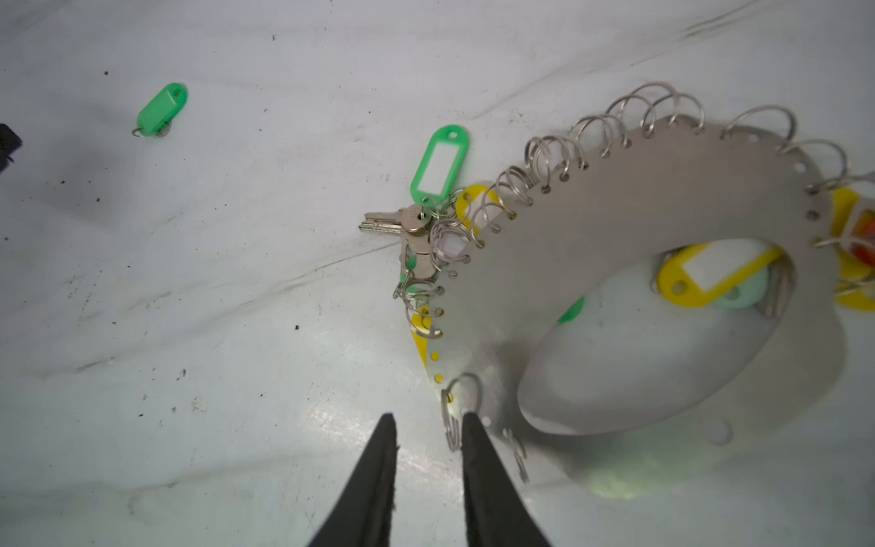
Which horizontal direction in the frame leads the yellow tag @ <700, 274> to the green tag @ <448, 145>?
left
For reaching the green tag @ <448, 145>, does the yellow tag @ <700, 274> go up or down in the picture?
up
